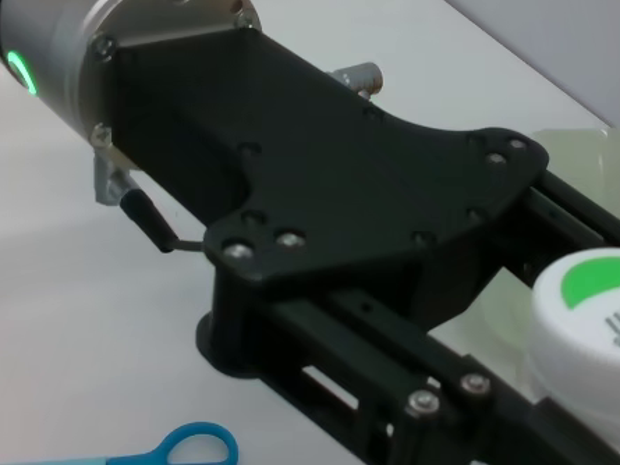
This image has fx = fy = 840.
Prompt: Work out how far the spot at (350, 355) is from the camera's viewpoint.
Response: 14.2 centimetres

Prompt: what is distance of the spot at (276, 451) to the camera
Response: 38.2 centimetres

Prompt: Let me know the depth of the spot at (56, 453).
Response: 38.3 centimetres

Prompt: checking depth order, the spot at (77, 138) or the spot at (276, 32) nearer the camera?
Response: the spot at (77, 138)

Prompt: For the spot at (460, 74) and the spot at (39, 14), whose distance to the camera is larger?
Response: the spot at (460, 74)

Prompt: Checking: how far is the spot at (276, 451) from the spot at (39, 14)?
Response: 23.1 centimetres

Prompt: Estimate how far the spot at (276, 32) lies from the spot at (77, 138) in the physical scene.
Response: 22.5 centimetres

